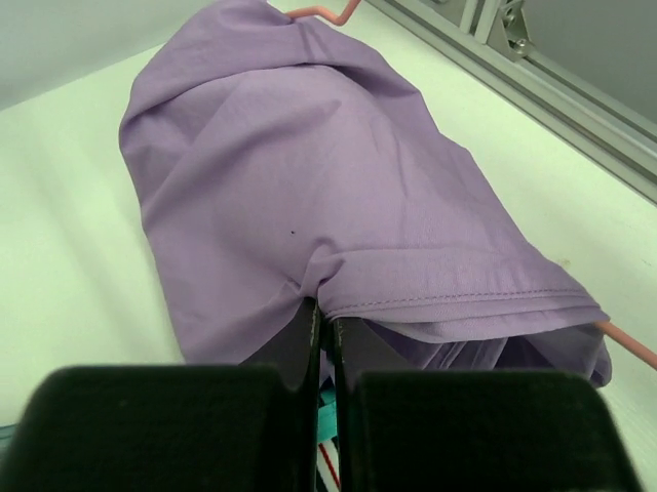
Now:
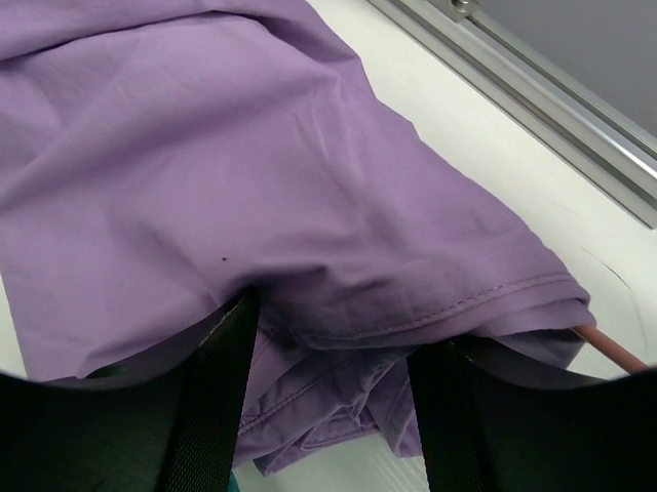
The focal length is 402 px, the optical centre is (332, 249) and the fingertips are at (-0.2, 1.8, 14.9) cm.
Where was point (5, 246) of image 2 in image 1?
[158, 245]
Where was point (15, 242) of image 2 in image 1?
[163, 242]
